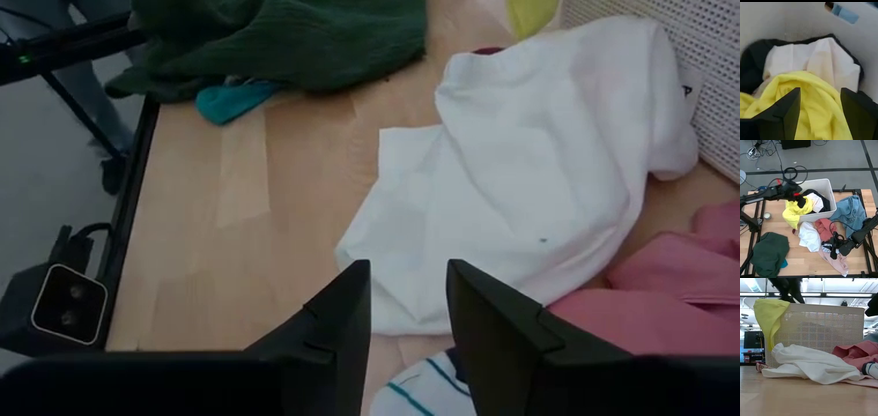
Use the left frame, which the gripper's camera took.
How far would my fingertips travel in a straight line to get to the teal scrap at (237,97)? Measure in millimeters. Just the number.

331

